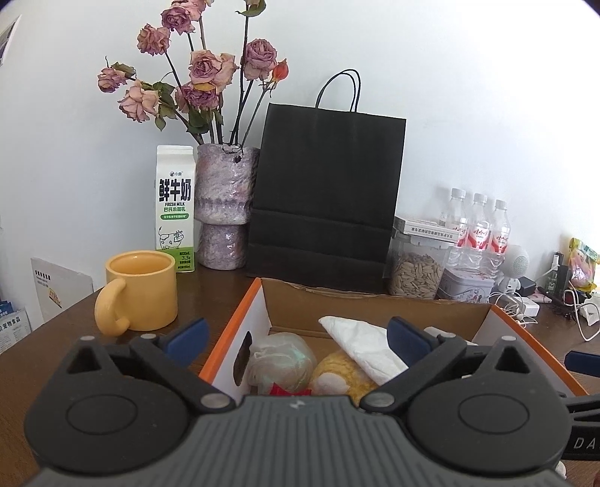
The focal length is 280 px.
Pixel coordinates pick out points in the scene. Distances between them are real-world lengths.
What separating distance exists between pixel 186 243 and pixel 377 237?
13.41 inches

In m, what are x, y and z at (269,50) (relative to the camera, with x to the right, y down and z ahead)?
(-0.047, -0.318, 0.363)

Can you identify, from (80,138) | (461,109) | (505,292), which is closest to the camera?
(461,109)

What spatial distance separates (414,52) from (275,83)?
1.279 ft

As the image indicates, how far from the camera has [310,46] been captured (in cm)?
50.0

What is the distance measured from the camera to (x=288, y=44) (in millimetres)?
503

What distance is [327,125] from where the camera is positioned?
0.456 meters

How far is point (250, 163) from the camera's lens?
0.491 meters

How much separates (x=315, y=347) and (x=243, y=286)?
20.4cm

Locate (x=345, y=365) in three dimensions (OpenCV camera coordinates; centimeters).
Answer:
(3.7, 9.0, 20.3)

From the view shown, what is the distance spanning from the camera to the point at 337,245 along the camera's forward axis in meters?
0.493

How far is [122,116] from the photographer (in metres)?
0.579

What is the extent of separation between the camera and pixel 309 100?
0.534 m

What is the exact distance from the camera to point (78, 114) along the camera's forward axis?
1.920 ft

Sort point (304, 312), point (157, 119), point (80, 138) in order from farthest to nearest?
point (80, 138) > point (157, 119) > point (304, 312)

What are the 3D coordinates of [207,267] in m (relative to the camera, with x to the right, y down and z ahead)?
(-0.180, 0.035, 0.534)

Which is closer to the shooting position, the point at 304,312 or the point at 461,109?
the point at 304,312

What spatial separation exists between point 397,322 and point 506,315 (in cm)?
27.8

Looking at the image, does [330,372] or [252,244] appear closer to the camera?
[330,372]

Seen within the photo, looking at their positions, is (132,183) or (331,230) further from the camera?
(132,183)

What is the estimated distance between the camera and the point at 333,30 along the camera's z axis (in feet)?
1.587

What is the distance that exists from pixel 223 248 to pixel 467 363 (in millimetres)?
492

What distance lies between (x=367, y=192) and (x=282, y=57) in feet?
1.193
